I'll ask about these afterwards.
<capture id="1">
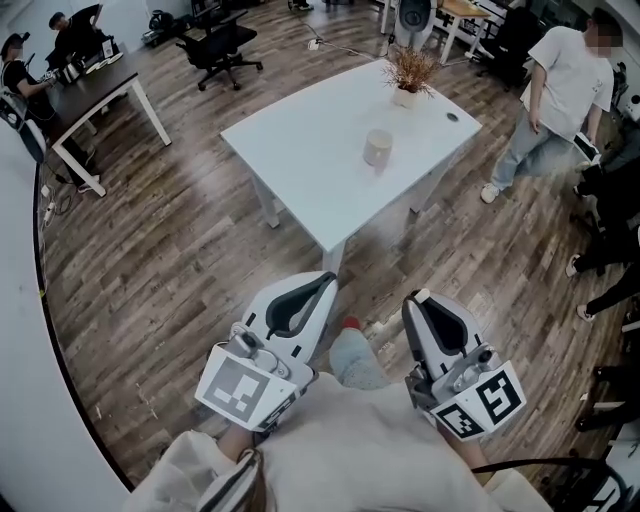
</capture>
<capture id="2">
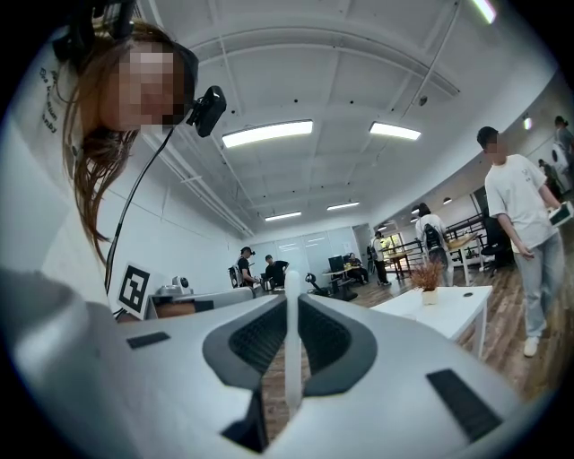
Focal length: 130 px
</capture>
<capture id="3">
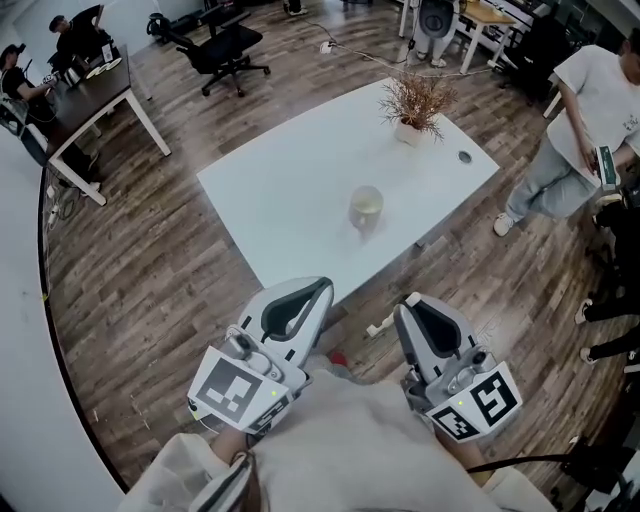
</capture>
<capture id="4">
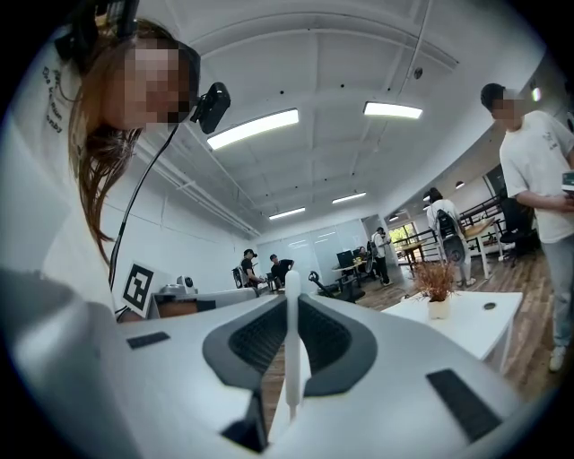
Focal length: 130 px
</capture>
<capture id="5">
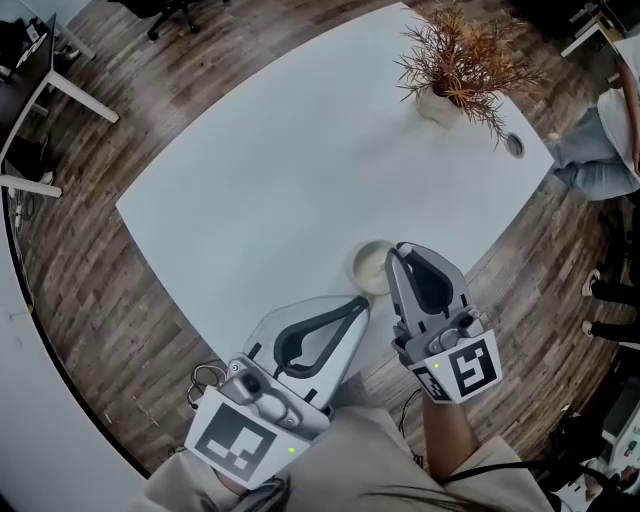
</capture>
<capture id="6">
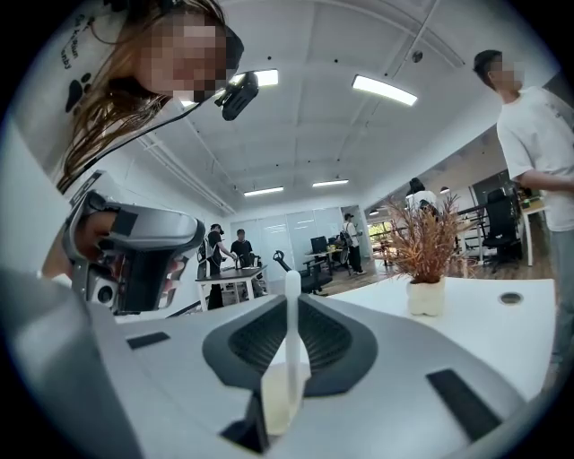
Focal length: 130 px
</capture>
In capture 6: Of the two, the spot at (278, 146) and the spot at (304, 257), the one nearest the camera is the spot at (278, 146).
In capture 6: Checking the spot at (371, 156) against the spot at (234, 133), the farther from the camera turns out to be the spot at (371, 156).
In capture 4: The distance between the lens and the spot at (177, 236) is 2.11 metres.
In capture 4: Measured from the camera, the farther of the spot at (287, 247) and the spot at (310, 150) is the spot at (287, 247).
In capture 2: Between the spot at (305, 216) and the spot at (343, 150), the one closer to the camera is the spot at (343, 150).
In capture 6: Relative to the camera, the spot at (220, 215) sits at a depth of 4.67 metres.
